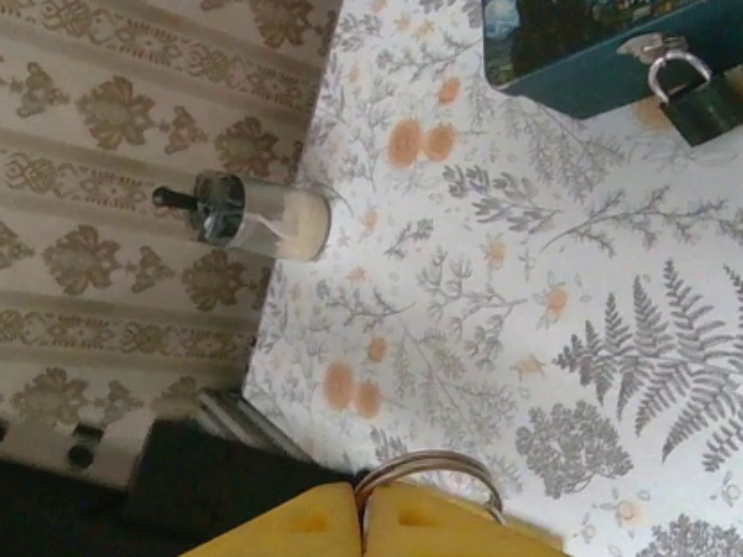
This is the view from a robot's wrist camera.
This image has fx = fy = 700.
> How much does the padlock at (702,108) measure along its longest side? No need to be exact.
5 centimeters
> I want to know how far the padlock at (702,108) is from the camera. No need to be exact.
34 centimeters
